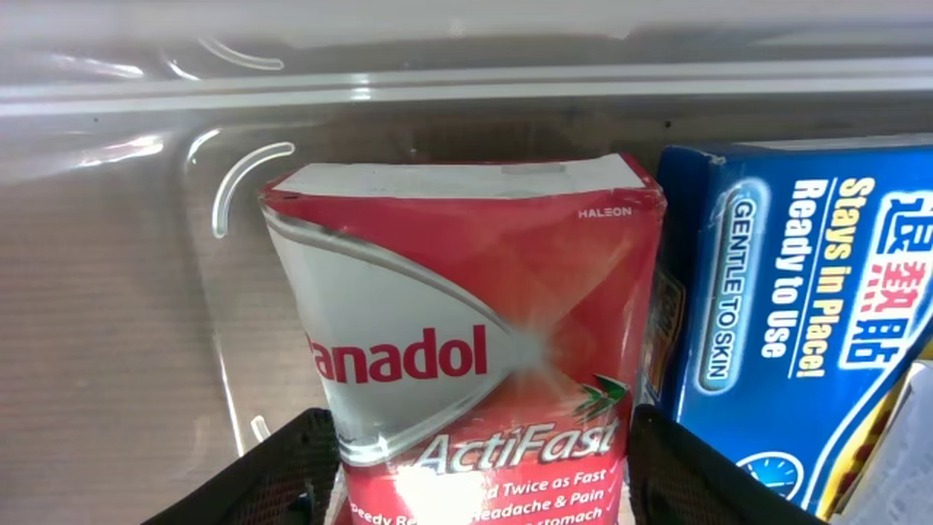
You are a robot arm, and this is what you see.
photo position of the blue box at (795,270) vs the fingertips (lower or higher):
higher
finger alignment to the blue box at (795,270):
right 2.5 inches, up 1.3 inches
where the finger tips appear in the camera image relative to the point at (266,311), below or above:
below
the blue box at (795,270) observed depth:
3.5 inches
